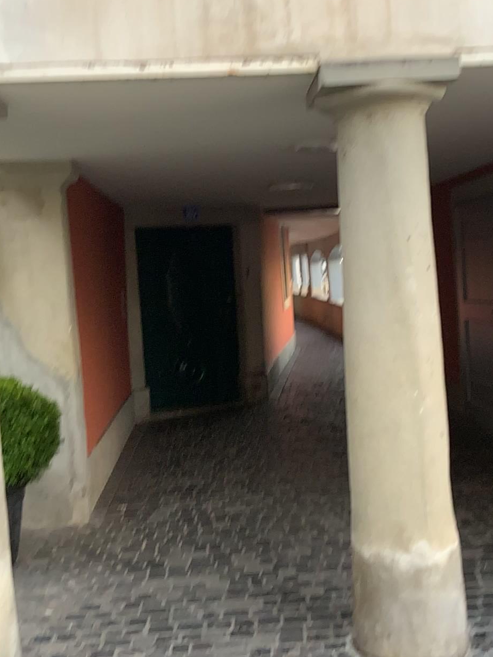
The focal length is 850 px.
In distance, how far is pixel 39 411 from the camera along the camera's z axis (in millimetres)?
4602

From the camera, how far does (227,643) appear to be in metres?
3.44

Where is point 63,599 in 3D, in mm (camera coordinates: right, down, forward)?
(-833, 1239, 3982)

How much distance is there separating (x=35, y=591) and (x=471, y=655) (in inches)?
80.5

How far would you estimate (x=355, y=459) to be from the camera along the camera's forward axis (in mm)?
3229

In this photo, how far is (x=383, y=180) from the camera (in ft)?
10.1

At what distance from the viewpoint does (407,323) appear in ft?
10.3

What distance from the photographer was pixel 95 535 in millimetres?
4826

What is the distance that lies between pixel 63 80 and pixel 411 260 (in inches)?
54.9

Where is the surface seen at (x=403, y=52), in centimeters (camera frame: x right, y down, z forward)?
(56, -99, 301)

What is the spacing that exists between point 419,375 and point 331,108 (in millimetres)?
1065

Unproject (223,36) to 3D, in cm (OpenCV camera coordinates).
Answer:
(-8, -104, 302)

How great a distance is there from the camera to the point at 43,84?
307 centimetres

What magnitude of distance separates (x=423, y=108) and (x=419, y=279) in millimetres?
655

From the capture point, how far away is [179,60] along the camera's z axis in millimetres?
3013

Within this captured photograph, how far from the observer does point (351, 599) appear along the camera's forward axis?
3562mm
